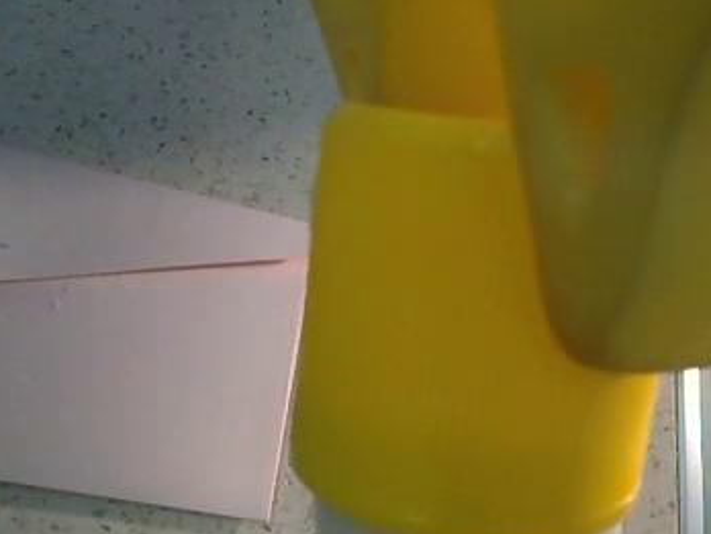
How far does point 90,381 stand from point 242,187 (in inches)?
3.54

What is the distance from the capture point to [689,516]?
0.951ft

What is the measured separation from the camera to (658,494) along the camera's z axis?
11.50 inches

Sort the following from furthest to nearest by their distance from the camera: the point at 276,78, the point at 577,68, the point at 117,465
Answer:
1. the point at 276,78
2. the point at 117,465
3. the point at 577,68

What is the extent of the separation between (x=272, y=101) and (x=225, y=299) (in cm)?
8.9

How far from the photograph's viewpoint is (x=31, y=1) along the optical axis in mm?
315

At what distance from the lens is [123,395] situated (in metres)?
0.258

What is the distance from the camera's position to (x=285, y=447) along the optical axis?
0.266 metres

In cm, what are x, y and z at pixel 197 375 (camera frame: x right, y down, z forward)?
(-5.1, 3.6, 26.7)

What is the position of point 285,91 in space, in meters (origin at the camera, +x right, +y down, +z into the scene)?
(-0.027, -0.070, 0.329)

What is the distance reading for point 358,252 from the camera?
51mm

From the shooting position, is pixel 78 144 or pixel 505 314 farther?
pixel 78 144

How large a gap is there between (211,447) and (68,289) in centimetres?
6.9

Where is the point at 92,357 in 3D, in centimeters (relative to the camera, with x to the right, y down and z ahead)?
(-8.2, 2.9, 26.2)

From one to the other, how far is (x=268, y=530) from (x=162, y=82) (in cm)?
17.0

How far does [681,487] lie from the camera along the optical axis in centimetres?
29.6

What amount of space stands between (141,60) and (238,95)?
37 mm

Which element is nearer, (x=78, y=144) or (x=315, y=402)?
(x=315, y=402)

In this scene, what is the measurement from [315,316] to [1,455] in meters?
0.219

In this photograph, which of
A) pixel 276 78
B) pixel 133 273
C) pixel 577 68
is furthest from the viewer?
pixel 276 78

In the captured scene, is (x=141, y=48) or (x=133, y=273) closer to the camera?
(x=133, y=273)

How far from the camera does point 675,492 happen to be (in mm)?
294

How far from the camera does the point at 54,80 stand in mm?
303
